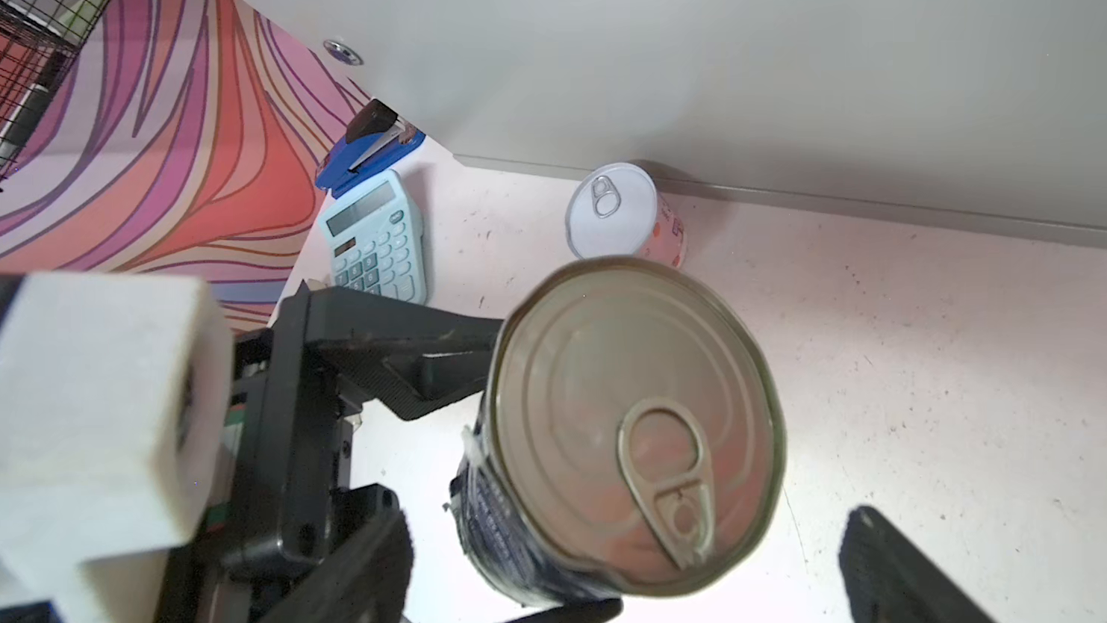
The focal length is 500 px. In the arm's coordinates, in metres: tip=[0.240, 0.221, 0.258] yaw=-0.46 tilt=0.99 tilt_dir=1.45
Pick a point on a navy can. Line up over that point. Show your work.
Navy can: at (636, 423)
Where the gripper would land: (641, 532)
Gap right in the image ≈ -0.001 m
Gap up in the image ≈ 0.020 m
Image right, in the arm's axes = (cos(yaw), sin(yaw)) = (cos(-0.46), sin(-0.46)) = (0.896, -0.444)
Image up, in the arm's axes = (-sin(yaw), cos(yaw)) = (0.444, 0.896)
Move = gap right * image right + gap up * image up = -0.001 * (0.896, -0.444) + 0.020 * (0.444, 0.896) = (0.008, 0.018) m
Goal = tip + move = (0.240, 0.221) + (0.008, 0.018) = (0.248, 0.239) m
Length of the move = sqrt(0.008^2 + 0.018^2) = 0.01970 m
Lined up already (within 0.02 m)? 0.01970 < 0.02, so yes
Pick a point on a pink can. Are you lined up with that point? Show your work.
Pink can: at (619, 211)
Where the gripper would land: (641, 532)
Gap right in the image ≈ -0.090 m
Gap up in the image ≈ 0.179 m
Image right, in the arm's axes = (cos(yaw), sin(yaw)) = (cos(-0.46), sin(-0.46)) = (0.896, -0.444)
Image up, in the arm's axes = (-sin(yaw), cos(yaw)) = (0.444, 0.896)
Move = gap right * image right + gap up * image up = -0.090 * (0.896, -0.444) + 0.179 * (0.444, 0.896) = (-0.001, 0.200) m
Goal = tip + move = (0.240, 0.221) + (-0.001, 0.200) = (0.239, 0.421) m
Length of the move = sqrt((-0.001)^2 + 0.200^2) = 0.200 m
Lined up (within 0.02 m)? 0.200 >= 0.02, so no
